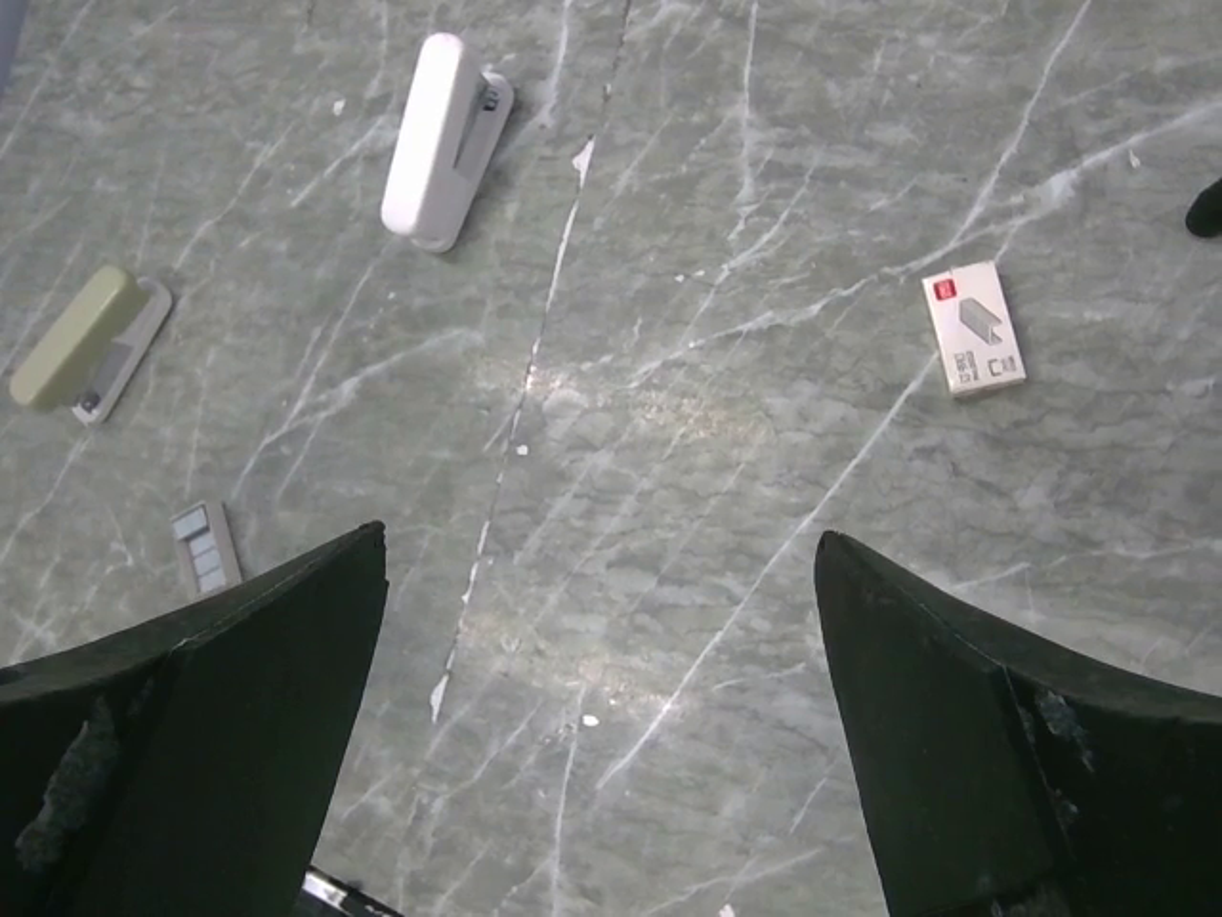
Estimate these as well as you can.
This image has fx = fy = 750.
(1) Need the closer of the small cream box near (982, 362) and the stapler near (461, 104) to the camera. Format: JSON
Solution: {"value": "small cream box"}
(2) the stapler near (461, 104) broader than 3cm
Format: JSON
Solution: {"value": true}
(3) What does the stapler near (461, 104) measure lengthwise (centimetres)? Format: JSON
Solution: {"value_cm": 9.9}
(4) how long the small cream box near (982, 362) in real life
(Unit: centimetres) Format: JSON
Solution: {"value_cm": 5.4}
